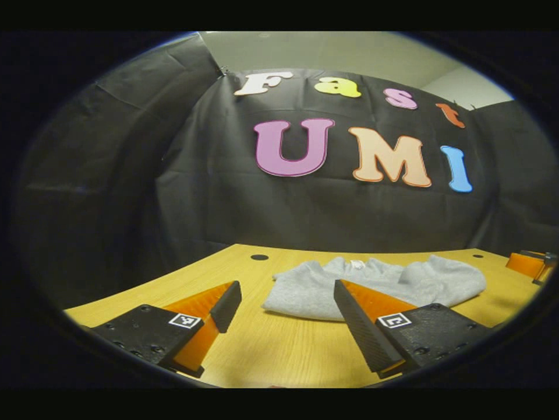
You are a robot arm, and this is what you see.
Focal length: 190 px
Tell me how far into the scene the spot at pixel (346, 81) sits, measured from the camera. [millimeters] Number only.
653
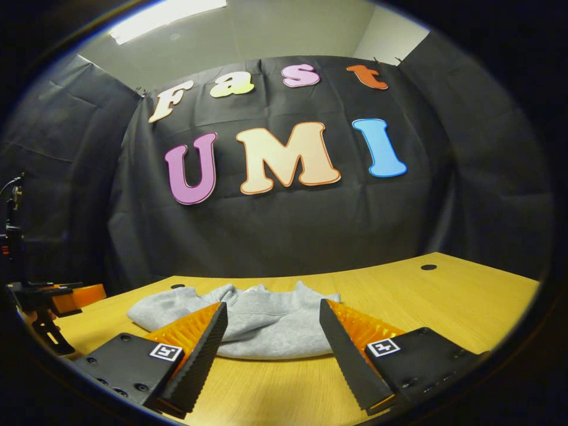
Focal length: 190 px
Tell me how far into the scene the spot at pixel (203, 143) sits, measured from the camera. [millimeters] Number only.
733
